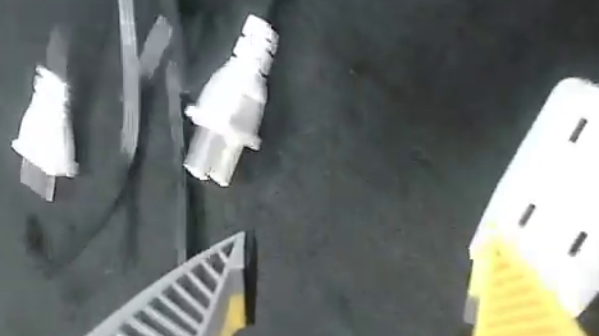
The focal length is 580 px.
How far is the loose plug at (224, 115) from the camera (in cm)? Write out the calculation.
True size: about 5.9 cm
Edge pixels: (213, 182), (238, 37)
Size in the image = sqrt((238 - 213)^2 + (182 - 37)^2) = 147 px
Distance from the camera = focal length * true size / size in the image = 580 * 5.9 / 147 = 23.3 cm
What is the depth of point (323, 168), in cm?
20.9
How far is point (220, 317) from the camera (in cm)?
11.2
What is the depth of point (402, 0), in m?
0.190
